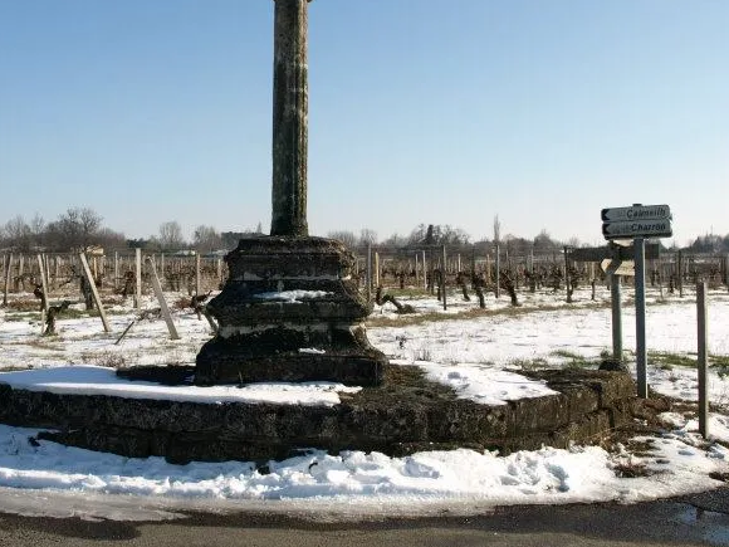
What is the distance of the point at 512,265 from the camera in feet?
133

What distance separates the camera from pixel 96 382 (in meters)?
6.29

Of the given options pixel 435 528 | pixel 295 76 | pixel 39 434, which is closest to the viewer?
pixel 435 528

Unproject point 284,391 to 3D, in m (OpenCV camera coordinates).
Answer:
(-0.60, 0.88, 5.97)

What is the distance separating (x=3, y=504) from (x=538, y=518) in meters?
3.25

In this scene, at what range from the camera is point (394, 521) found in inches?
184

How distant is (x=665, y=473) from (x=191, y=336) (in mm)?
11808

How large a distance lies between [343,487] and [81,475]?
1.80 m

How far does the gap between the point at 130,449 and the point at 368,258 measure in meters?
14.4

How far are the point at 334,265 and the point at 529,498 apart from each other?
8.61 ft

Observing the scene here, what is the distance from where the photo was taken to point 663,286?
48.7 metres

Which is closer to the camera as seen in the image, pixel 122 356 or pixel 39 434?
pixel 39 434

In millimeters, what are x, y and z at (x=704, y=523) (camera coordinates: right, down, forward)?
(1962, 1453, 4870)

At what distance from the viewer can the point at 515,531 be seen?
458cm

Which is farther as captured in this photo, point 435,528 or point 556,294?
point 556,294

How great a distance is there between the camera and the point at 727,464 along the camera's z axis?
626cm

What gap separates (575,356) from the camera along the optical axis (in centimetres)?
1291

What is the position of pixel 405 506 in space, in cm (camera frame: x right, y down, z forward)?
(24, 142, 496)

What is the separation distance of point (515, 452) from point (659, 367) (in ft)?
18.2

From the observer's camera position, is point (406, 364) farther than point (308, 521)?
Yes

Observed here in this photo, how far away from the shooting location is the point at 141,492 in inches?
202

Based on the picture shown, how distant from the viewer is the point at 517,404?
5940 mm

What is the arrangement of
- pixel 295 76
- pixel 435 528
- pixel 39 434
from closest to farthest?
1. pixel 435 528
2. pixel 39 434
3. pixel 295 76
